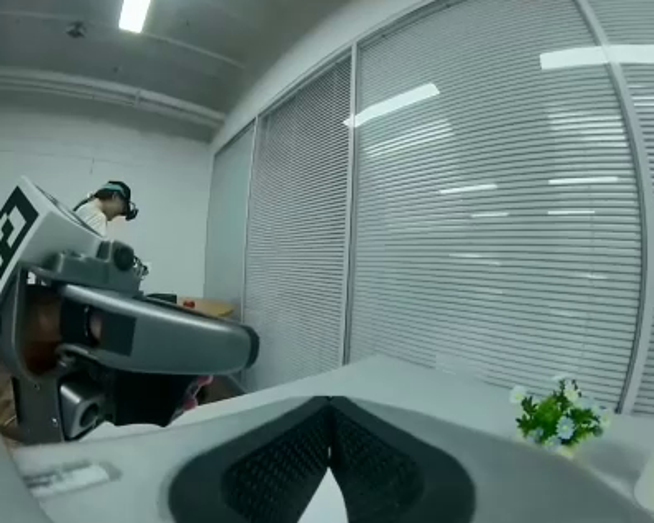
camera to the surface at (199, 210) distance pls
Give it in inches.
Roughly 113.7 inches.
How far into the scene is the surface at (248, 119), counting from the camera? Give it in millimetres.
Roughly 2190 millimetres.
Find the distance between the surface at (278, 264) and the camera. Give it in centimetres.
Roughly 166.9 centimetres.
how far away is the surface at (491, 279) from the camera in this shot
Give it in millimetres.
Roughly 751 millimetres.
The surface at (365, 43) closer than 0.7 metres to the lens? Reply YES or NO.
NO.
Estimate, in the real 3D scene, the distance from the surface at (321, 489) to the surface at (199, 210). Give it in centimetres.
Roughly 318.0 centimetres.
